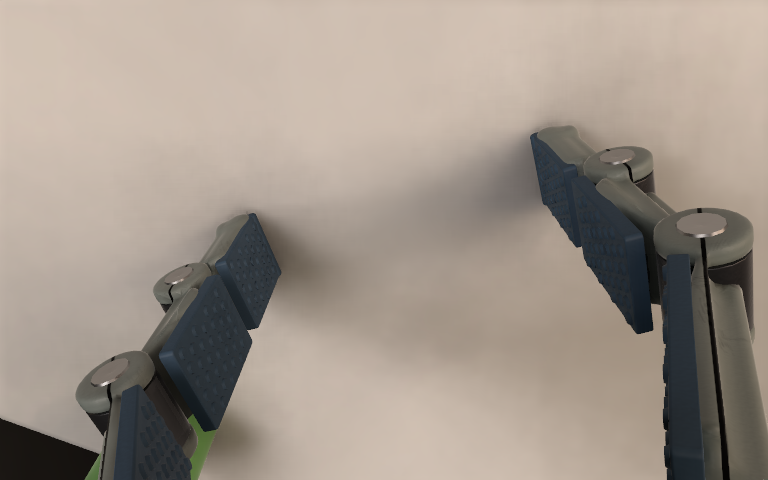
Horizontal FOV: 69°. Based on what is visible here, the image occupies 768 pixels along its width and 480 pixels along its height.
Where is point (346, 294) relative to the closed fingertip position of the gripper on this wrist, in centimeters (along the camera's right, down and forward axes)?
(-1.8, 2.3, 3.1)

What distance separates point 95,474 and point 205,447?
40 millimetres

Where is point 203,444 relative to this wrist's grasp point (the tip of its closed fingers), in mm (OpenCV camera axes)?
(-73, 81, 42)

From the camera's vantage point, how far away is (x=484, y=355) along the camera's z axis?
212mm

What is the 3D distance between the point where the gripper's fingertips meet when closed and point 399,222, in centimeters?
1.8

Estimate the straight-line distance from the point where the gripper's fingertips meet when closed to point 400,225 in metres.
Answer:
0.02

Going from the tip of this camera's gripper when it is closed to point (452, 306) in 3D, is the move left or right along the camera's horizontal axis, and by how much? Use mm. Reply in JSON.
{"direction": "right", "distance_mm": 20}

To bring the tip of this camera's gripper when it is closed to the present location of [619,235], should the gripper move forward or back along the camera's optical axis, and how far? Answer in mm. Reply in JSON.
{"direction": "back", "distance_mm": 60}

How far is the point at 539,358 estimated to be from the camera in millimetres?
212

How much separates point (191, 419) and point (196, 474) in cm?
2.0

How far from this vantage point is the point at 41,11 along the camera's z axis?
160 mm

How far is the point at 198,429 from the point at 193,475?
0.056 feet

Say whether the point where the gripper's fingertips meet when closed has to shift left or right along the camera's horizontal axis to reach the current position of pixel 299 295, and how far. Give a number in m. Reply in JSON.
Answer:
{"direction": "left", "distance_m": 0.035}

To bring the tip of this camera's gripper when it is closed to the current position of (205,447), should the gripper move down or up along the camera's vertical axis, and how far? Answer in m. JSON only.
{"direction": "down", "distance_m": 0.083}

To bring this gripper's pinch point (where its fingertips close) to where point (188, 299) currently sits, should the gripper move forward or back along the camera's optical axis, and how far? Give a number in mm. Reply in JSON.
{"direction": "back", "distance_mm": 29}

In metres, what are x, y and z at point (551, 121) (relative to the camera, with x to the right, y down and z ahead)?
(0.051, -0.036, 0.172)

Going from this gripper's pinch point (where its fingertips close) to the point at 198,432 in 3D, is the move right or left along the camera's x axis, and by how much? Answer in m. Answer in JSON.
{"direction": "left", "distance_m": 0.075}

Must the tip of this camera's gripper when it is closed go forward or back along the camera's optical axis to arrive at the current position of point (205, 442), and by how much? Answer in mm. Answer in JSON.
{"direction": "forward", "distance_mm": 44}

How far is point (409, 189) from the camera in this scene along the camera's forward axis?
7.19 inches

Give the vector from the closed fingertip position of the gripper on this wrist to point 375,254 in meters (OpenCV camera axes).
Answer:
(-0.007, 0.009, 0.023)
